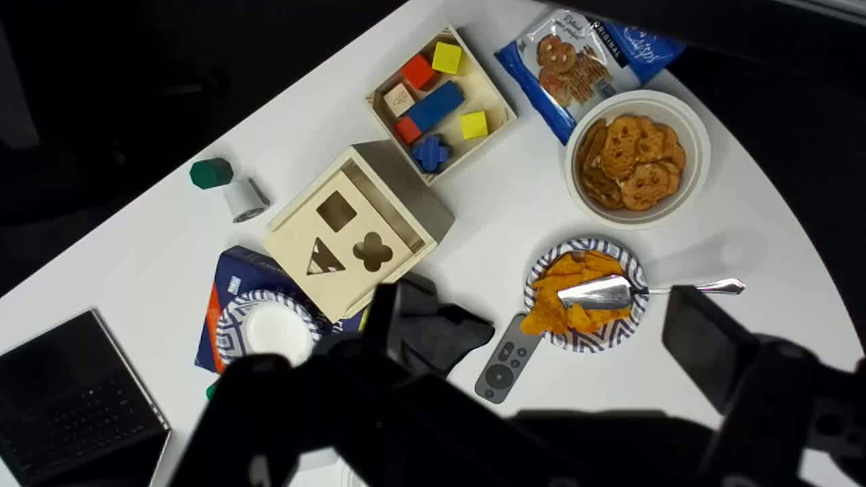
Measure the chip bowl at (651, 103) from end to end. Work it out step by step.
Actual span ≈ 14.9 cm
Endpoints: (598, 105), (674, 211)
Span in the image = √((674 − 598)² + (211 − 105)²) = 130 px
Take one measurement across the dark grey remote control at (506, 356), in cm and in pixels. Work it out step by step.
Actual span ≈ 4.6 cm
Endpoints: (495, 350), (523, 366)
Span in the image = √((523 − 495)² + (366 − 350)²) = 32 px
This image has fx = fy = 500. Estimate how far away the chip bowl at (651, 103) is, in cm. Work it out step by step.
Depth = focal length × actual span ÷ span in the image = 500 × 14.9 ÷ 130 = 57.3 cm
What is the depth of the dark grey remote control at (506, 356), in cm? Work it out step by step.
Depth = focal length × actual span ÷ span in the image = 500 × 4.6 ÷ 32 = 71.9 cm
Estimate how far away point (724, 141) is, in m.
0.574
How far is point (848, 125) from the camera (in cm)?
118.5
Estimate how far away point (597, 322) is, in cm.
64.4
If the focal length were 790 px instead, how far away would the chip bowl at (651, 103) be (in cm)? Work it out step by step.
Depth = focal length × actual span ÷ span in the image = 790 × 14.9 ÷ 130 = 90.5 cm
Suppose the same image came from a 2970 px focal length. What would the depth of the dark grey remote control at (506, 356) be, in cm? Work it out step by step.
Depth = focal length × actual span ÷ span in the image = 2970 × 4.6 ÷ 32 = 426.9 cm
